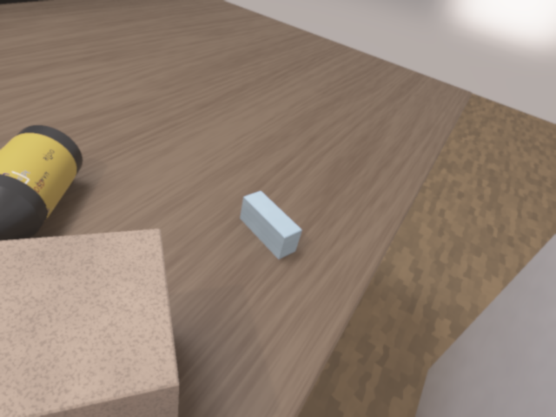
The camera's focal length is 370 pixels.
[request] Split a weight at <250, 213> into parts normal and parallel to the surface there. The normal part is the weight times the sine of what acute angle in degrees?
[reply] About 0 degrees
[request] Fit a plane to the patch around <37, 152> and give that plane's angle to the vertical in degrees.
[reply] About 67 degrees
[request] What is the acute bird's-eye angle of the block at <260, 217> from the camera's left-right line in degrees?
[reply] About 51 degrees
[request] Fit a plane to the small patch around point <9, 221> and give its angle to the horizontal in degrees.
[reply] About 67 degrees
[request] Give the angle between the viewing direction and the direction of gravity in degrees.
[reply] About 51 degrees
